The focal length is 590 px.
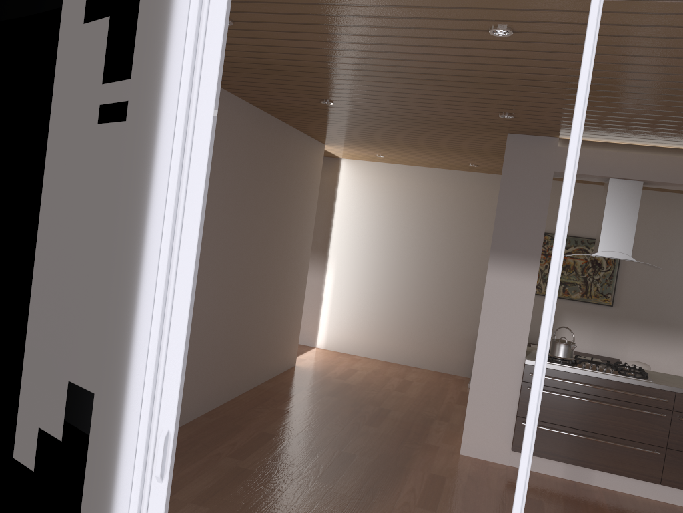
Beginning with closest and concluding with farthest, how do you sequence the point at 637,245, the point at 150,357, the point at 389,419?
the point at 150,357 < the point at 389,419 < the point at 637,245

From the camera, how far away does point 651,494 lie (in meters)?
4.57

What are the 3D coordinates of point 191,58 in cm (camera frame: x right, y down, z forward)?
(-46, -60, 179)

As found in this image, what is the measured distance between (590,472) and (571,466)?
0.49 ft

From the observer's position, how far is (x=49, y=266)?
1.94 metres

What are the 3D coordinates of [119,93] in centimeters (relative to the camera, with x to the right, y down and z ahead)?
(-70, -51, 186)

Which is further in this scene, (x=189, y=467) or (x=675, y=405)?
(x=675, y=405)

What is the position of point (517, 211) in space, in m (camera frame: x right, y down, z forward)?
(1.44, -0.37, 4.83)

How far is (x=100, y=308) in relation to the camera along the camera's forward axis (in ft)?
6.19

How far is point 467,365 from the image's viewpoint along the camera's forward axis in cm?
784

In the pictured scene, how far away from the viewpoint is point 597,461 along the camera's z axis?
15.1ft

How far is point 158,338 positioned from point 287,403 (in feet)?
13.3

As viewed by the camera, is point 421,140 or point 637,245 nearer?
point 421,140

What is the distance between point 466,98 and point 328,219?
464 centimetres

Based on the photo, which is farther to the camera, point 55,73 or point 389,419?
point 389,419

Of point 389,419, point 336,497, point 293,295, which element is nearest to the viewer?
point 336,497

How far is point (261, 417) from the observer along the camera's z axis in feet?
17.1

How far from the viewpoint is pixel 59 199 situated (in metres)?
1.93

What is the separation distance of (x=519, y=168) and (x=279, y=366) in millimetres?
3461

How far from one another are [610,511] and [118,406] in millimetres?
3795

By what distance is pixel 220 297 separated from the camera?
5078mm

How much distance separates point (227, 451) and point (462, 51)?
10.5 ft

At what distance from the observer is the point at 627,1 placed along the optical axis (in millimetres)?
2111
